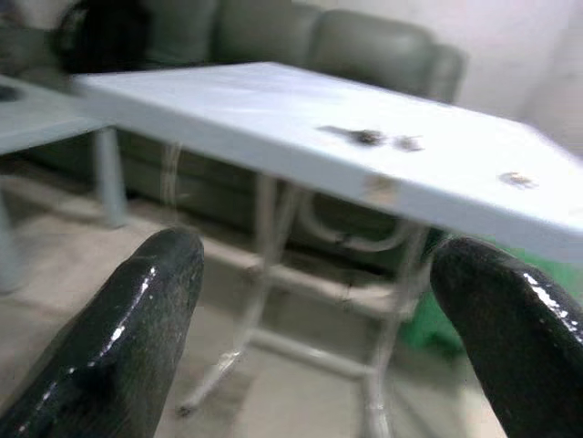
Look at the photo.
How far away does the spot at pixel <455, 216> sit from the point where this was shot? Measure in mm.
396 mm

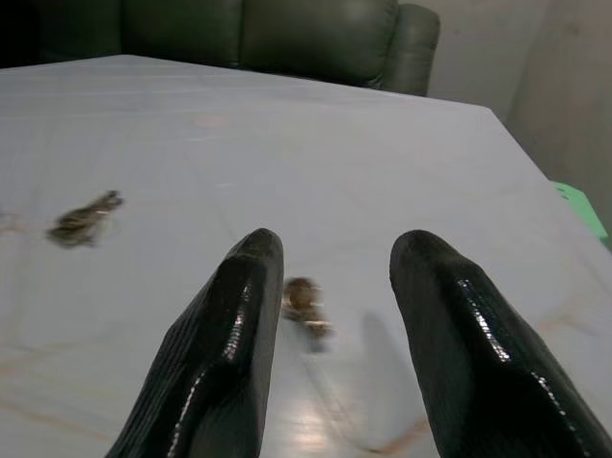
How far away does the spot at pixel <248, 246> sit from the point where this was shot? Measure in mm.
87 mm

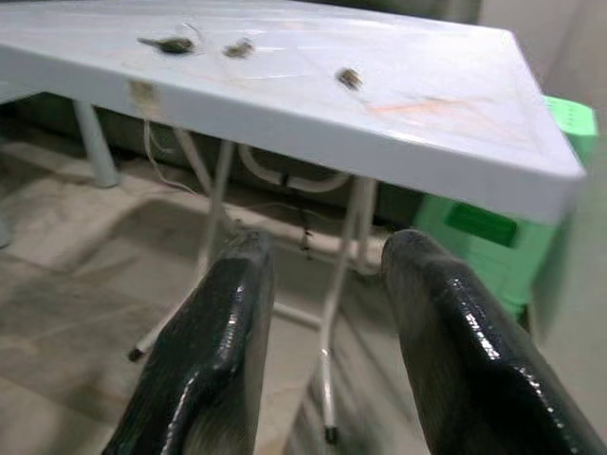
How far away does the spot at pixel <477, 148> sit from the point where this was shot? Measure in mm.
271 mm

